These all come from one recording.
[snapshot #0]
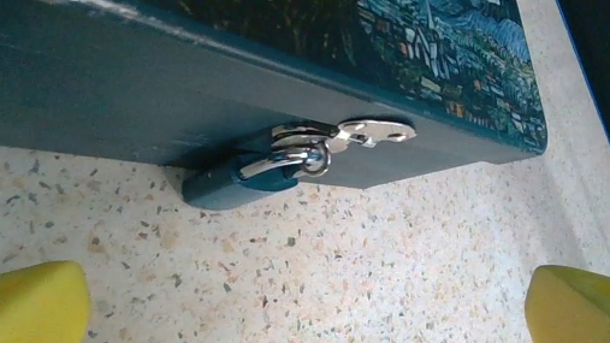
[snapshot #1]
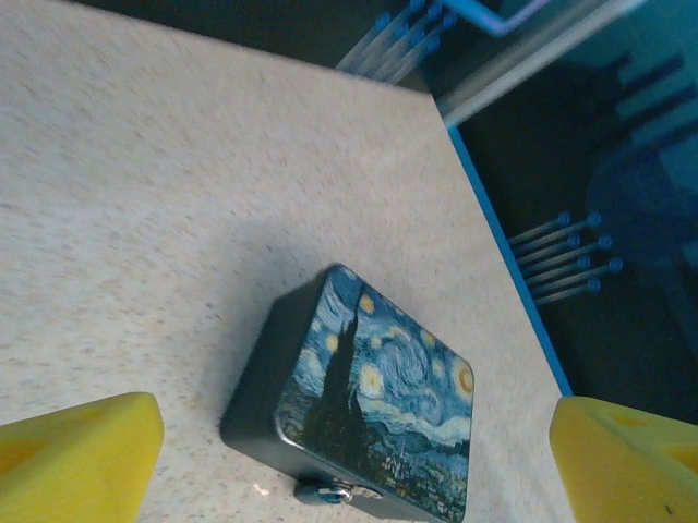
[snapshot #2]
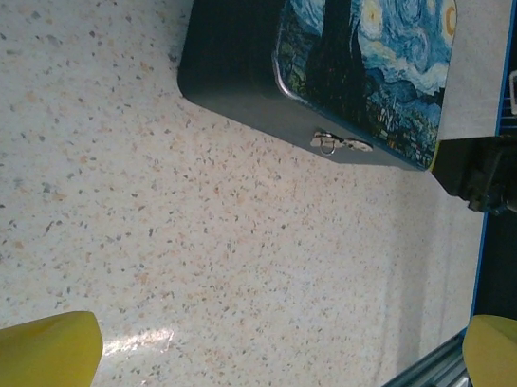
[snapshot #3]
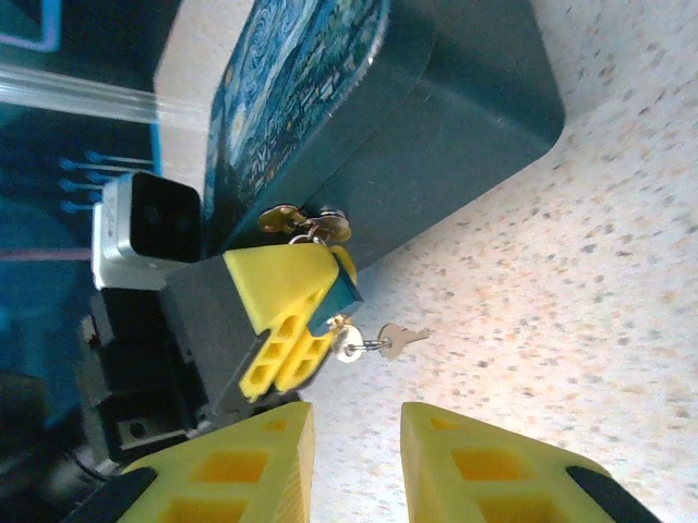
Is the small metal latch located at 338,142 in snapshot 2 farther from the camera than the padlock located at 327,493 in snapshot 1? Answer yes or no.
no
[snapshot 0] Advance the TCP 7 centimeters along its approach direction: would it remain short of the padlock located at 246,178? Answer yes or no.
no
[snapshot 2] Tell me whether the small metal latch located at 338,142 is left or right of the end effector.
right
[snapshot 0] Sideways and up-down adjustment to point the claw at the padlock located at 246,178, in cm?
left: 1.6; up: 0.4
